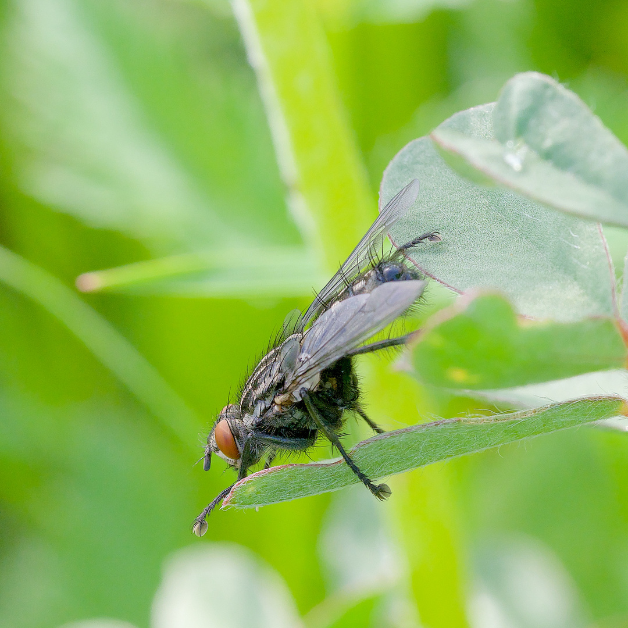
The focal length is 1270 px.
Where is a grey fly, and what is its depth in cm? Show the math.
Position in the image: (321, 360)
Opposite edges: (200, 534), (417, 182)
Span in the image = √((417 − 200)² + (534 − 182)²) = 414 px
True span ≈ 1.5 cm
Distance = focal length × true span ÷ span in the image = 1270 × 1.5 ÷ 414 = 4.6 cm
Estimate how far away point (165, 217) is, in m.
0.06
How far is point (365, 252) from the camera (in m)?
0.05
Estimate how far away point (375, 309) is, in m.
0.04
